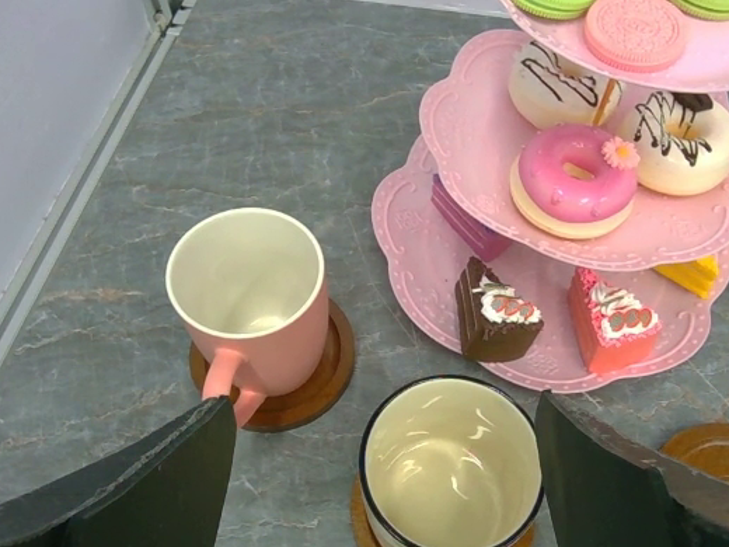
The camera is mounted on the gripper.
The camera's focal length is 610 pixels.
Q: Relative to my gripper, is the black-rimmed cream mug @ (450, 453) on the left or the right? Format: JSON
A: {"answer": "right"}
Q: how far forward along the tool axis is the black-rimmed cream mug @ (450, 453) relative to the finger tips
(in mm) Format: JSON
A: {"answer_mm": 98}
